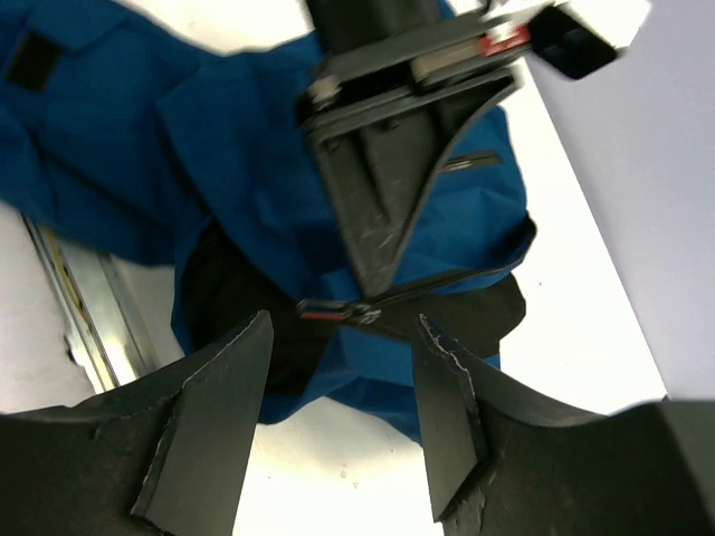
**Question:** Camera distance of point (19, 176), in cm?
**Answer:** Approx. 25.8 cm

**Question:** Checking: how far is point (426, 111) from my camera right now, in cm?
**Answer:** Approx. 20.0 cm

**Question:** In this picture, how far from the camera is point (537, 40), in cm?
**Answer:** Approx. 21.2 cm

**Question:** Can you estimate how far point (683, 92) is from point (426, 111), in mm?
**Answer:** Approx. 603 mm

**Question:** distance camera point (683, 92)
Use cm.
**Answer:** Approx. 59.8 cm

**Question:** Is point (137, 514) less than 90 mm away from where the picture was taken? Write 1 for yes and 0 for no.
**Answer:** 1

